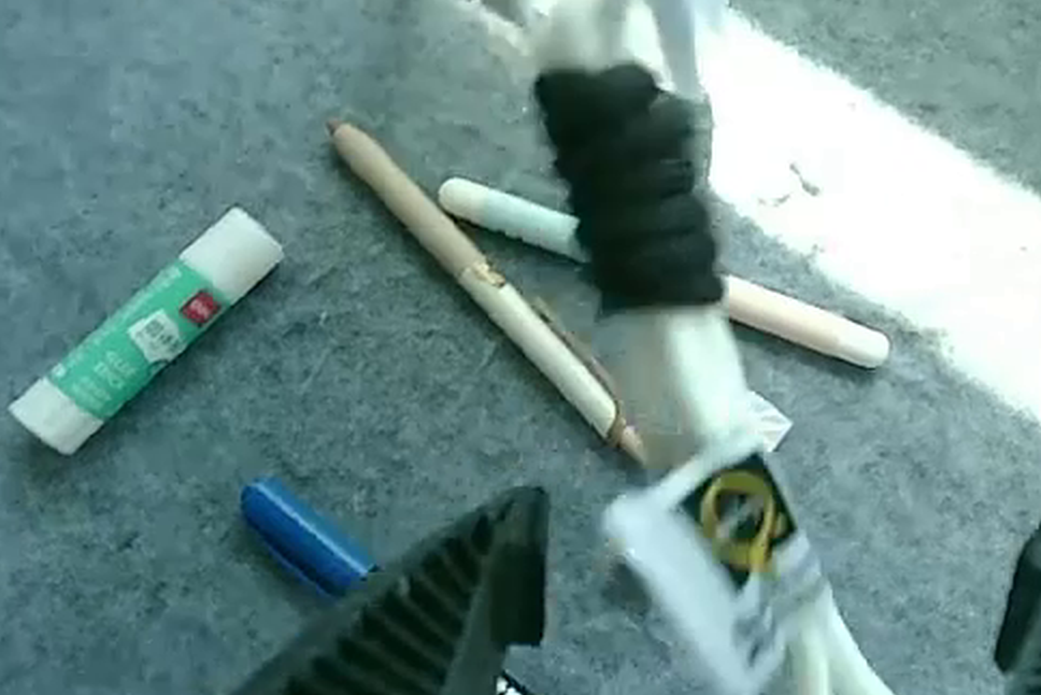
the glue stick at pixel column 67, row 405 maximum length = 7.8 cm
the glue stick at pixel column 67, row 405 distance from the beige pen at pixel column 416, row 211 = 10.6 cm
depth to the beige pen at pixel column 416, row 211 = 28.9 cm
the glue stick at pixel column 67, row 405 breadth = 1.8 cm
